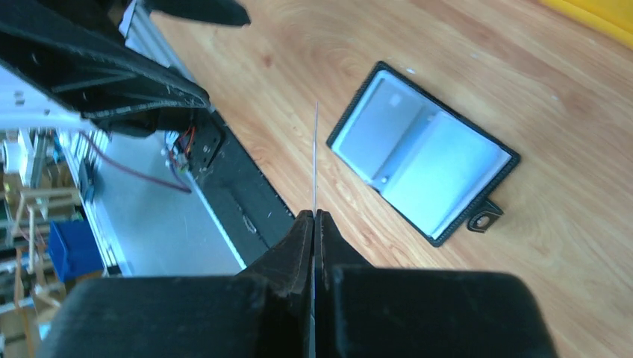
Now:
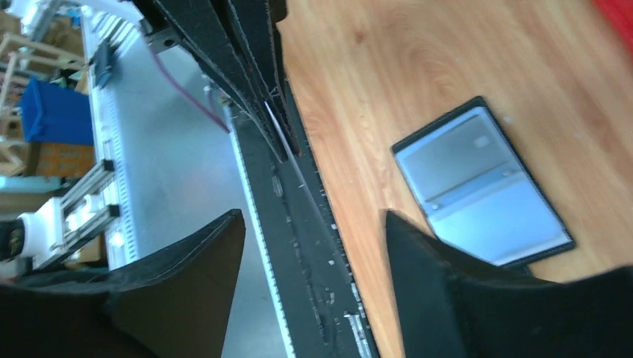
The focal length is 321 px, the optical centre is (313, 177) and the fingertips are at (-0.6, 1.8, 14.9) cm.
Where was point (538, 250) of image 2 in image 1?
[490, 177]
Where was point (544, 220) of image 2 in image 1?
[480, 146]
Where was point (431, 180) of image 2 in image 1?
[370, 156]
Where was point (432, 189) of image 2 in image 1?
[375, 164]
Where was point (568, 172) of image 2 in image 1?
[482, 91]
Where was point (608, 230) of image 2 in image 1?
[543, 129]
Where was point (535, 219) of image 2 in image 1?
[472, 149]
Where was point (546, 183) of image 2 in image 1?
[467, 111]
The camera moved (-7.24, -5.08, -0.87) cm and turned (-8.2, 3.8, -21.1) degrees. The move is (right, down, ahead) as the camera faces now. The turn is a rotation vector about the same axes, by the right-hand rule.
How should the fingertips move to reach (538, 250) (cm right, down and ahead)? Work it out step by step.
Match in image 1: (490, 177)
Lens distortion: small
Without the rotation = (490, 177) rotated by (8.2, -3.8, 21.1) degrees = (460, 191)
Disparity in x = 460 - 538 = -78 px
Pixels from centre = 460 - 313 = 147 px
Depth = (focal length * move right - pixels from centre * move ahead) / disparity = (321 * (-7.24) - 147 * (-0.87)) / (-78) = (-2324.04 - (-127.89)) / (-78) = -2196.15 / (-78) = 28.2 cm
Right of the camera ≈ 20.1 cm
Down from the camera ≈ 6.5 cm
Offset = (right, down, depth) - fingertips = (20.1, 6.5, 28.2) - (-0.6, 1.8, 14.9) = (20.7, 4.7, 13.3) cm
Between the fingers? no
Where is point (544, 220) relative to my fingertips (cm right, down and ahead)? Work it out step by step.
Match in image 1: (480, 146)
Lens distortion: small
Without the rotation = (480, 146) rotated by (8.2, -3.8, 21.1) degrees = (464, 159)
Disparity in x = 464 - 544 = -80 px
Pixels from centre = 464 - 313 = 151 px
Depth = (focal length * move right - pixels from centre * move ahead) / disparity = (321 * (-7.24) - 151 * (-0.87)) / (-80) = (-2324.04 - (-131.37)) / (-80) = -2192.67 / (-80) = 27.4 cm
Right of the camera ≈ 20.0 cm
Down from the camera ≈ 3.7 cm
Offset = (right, down, depth) - fingertips = (20.0, 3.7, 27.4) - (-0.6, 1.8, 14.9) = (20.6, 1.9, 12.5) cm
Between the fingers? no
